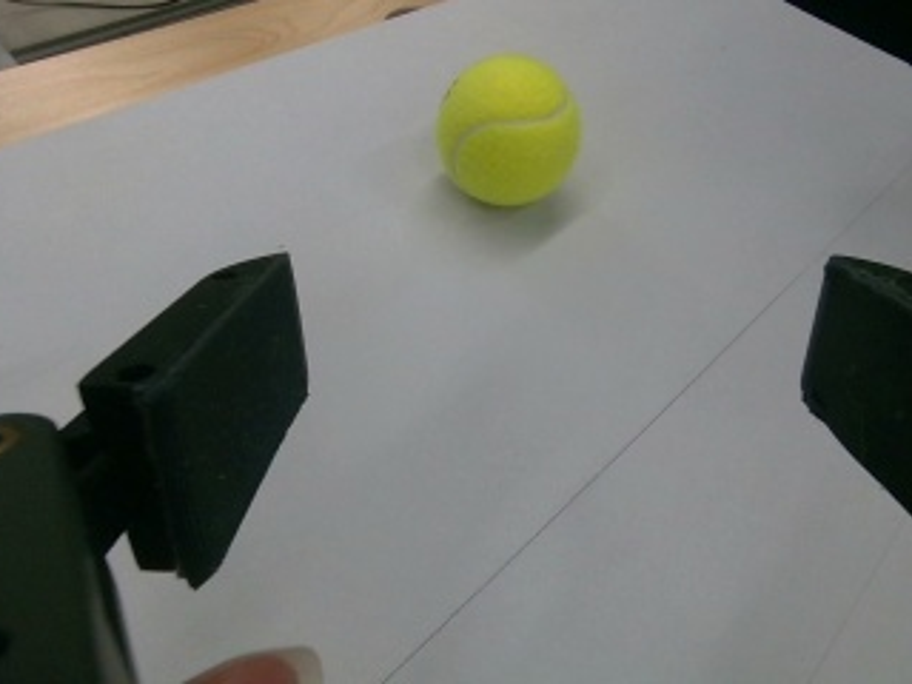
the tennis ball located at [508, 123] measured width:
62 millimetres.
the tennis ball located at [508, 123] z distance from camera:
258 millimetres.
